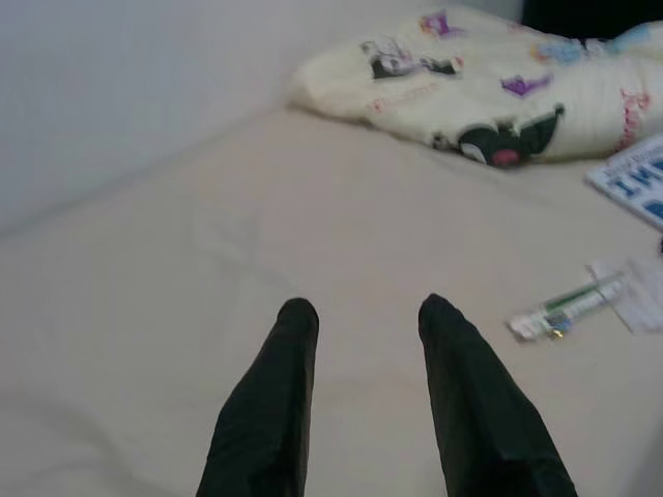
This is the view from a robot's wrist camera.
<question>At what distance from the camera does point column 399, row 146 appear? (Unit: inches)</question>
<answer>30.5 inches</answer>
<question>At what distance from the camera does point column 529, row 316 appear? (Unit: inches)</question>
<answer>18.2 inches</answer>
<question>At what distance from the camera does point column 224, row 296 appear? (Unit: inches)</question>
<answer>21.4 inches</answer>
